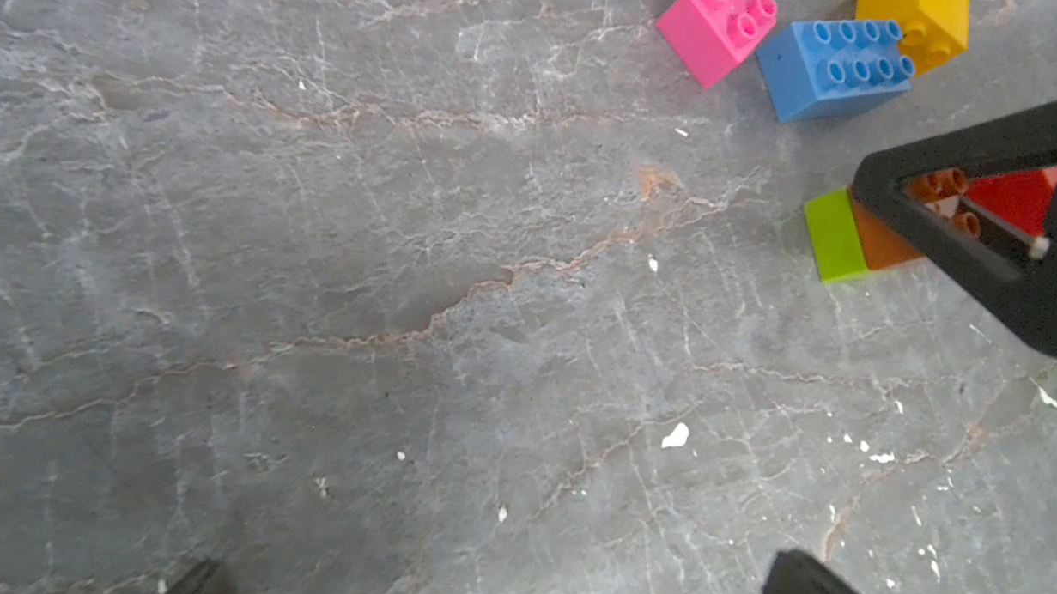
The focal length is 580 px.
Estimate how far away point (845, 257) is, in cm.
22.3
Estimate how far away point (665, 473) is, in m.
0.184
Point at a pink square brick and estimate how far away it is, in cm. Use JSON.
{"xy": [716, 25], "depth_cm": 21.2}
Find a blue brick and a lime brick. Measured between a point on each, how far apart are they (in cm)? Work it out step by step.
Blue brick: at (836, 68), depth ≈ 22.9 cm
Lime brick: at (830, 218), depth ≈ 22.8 cm
Offset across the image ≈ 5.6 cm
Depth offset = 22.9 - 22.8 = 0.1 cm
Straight-line distance = √(offset across the image² + depth offset²) = √(5.6² + 0.1²) = 5.6 cm
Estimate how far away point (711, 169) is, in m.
0.222
